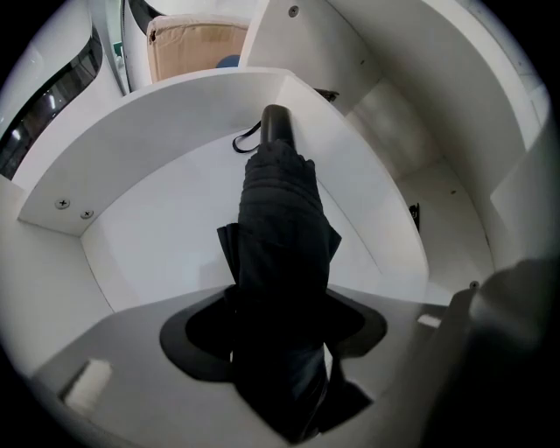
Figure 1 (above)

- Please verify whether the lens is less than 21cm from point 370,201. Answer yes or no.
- yes
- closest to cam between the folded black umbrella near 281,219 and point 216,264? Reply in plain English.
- Between the folded black umbrella near 281,219 and point 216,264, the one that comes first in depth is the folded black umbrella near 281,219.
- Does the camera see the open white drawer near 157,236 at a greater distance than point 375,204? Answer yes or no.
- no
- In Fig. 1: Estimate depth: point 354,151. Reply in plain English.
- From the lens, point 354,151 is about 11.5cm away.
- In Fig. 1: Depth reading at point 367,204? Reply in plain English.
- Measured from the camera, point 367,204 is 13.9cm away.
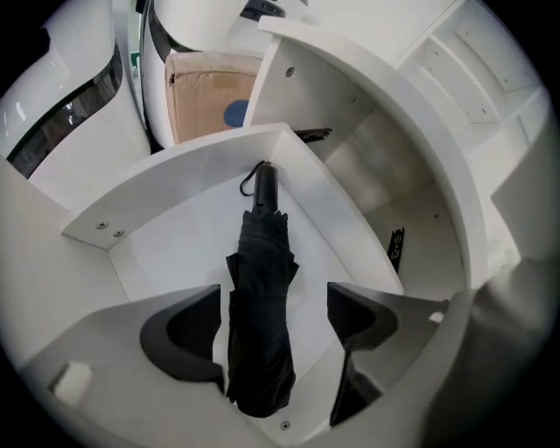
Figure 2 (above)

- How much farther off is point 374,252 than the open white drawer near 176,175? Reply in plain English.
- Along the depth axis, point 374,252 lies beyond the open white drawer near 176,175 by 3.8cm.
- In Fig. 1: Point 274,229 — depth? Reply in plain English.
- The camera is separated from point 274,229 by 8.5cm.
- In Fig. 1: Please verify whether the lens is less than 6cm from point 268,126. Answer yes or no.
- no
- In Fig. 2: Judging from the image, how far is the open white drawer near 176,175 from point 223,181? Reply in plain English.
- The segment joining the open white drawer near 176,175 and point 223,181 has a length of 8.1cm.
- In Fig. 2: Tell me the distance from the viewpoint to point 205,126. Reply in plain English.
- From the look of it, point 205,126 is 21.5cm from the camera.
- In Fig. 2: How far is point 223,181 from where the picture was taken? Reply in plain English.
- Point 223,181 has a depth from the camera of 19.4cm.
